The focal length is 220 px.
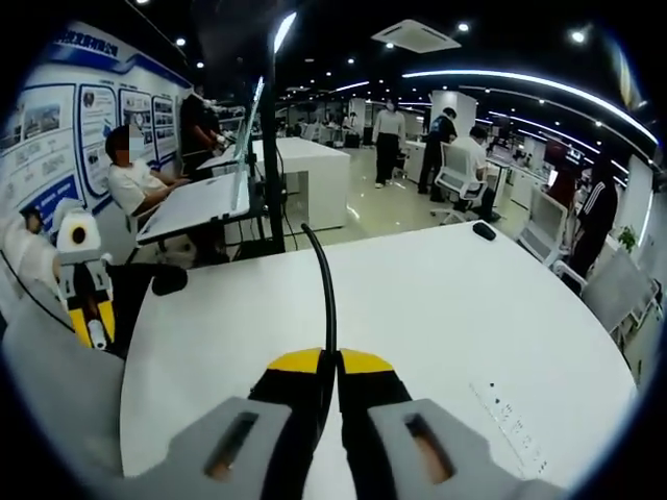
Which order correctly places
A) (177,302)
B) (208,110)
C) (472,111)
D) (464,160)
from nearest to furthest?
(177,302), (208,110), (464,160), (472,111)

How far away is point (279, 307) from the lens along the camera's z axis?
390 mm

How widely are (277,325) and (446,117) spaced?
10.826 feet

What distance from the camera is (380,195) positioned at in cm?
315.8

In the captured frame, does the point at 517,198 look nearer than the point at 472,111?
Yes

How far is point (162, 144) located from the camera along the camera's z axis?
233.5 centimetres

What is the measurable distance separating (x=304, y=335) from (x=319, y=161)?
1.635 meters

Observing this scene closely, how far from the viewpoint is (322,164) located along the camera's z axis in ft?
5.698

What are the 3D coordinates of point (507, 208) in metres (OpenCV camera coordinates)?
(3.411, -0.832, 3.276)

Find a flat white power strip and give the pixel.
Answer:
(511,417)

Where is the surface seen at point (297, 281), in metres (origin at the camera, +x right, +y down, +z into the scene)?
(-0.075, 0.064, 0.452)

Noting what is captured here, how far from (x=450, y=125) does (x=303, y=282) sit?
3.131 m

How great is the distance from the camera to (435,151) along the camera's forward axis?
8.955 ft

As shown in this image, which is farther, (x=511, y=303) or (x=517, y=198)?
(x=517, y=198)

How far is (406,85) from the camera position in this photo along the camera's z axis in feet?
14.251

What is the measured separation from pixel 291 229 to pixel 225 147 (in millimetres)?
1100

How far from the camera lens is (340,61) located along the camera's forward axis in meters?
3.675

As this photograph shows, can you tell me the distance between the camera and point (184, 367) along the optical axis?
0.258 meters
